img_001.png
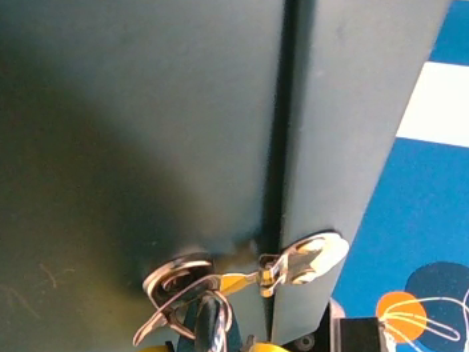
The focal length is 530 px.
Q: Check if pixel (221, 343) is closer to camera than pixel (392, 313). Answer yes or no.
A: yes
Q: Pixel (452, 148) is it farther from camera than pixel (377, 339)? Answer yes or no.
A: yes
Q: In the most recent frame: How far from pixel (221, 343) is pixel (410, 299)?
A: 63.4 centimetres
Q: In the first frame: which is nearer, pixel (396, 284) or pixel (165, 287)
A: pixel (165, 287)
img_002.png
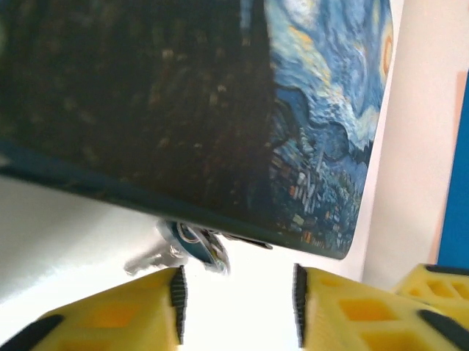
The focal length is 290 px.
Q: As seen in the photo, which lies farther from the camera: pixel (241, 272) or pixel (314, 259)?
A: pixel (314, 259)
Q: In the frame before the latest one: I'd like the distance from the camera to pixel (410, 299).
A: 65.4 centimetres
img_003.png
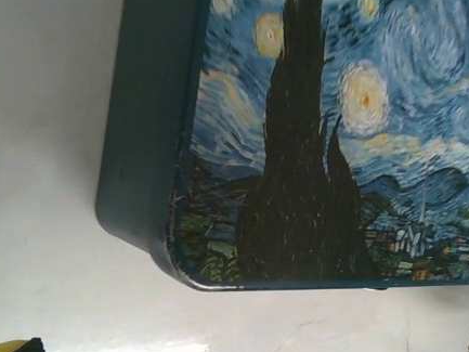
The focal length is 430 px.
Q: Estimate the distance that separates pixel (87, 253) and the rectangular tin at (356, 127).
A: 11.0 centimetres
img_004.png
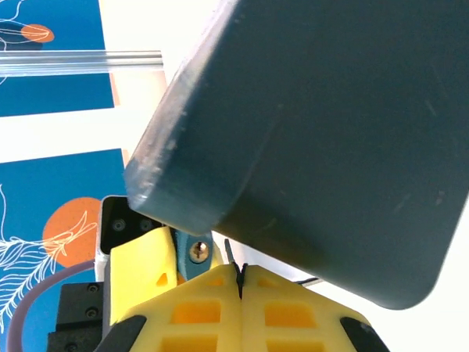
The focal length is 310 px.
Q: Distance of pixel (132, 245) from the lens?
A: 13.7 centimetres
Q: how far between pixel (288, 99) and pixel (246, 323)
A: 4.8 centimetres
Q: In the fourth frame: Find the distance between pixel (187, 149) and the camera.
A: 6.2 centimetres
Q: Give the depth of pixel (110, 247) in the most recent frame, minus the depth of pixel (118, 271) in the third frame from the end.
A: 8.0 centimetres
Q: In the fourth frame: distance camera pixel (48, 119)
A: 72.1 centimetres
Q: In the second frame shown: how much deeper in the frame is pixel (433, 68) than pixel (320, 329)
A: 51.9 centimetres
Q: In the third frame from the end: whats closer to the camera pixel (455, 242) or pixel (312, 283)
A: pixel (312, 283)
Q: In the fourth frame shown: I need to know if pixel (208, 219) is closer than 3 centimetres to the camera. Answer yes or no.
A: no
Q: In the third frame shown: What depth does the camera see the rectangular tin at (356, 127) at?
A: 13.4 centimetres
